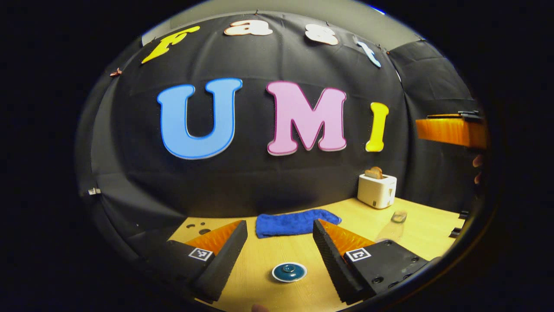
Range to the point at (268, 161) in centimetres?
=> 51.3 cm
What is the distance between the camera and the blue cloth near (295, 222) in centimetres?
=> 53.2 cm
If I'm looking through this camera, how far away is the toaster near (377, 190) in centimetres?
=> 53.2 cm
Please tell me the depth of the point at (337, 97) as seen from the camera. Report lengths in centimetres.
=> 51.9 cm
What depth would a depth sensor at the camera report for the point at (199, 110) in centimetres?
=> 39.2 cm
